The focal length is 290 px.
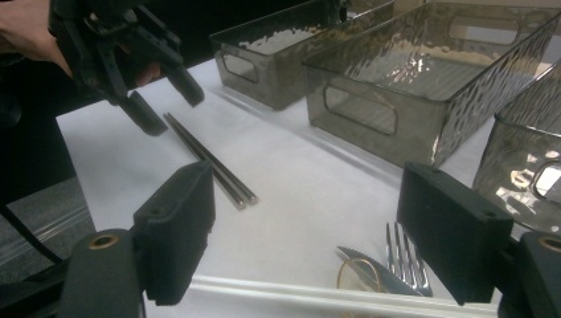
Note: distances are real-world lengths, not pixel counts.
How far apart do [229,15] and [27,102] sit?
29.07 inches

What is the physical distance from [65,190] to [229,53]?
123.6 centimetres

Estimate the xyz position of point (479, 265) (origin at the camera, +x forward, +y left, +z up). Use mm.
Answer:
(65, -46, -24)

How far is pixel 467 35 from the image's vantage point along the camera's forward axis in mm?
398

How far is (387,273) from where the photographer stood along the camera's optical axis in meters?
0.186

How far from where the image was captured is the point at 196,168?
9.3 centimetres

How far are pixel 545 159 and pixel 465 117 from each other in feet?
0.274

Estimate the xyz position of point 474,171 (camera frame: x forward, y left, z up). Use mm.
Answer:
(252, -171, -11)

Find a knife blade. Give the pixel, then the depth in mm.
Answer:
(369, 269), 191 mm

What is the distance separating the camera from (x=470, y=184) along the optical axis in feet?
0.793

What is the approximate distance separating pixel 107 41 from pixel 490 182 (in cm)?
32.6

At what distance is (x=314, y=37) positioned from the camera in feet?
1.196

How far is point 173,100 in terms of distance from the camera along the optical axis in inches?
17.83

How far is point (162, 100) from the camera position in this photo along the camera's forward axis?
0.459m

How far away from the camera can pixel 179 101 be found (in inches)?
17.63

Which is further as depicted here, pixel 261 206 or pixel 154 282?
pixel 261 206

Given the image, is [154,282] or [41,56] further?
[41,56]
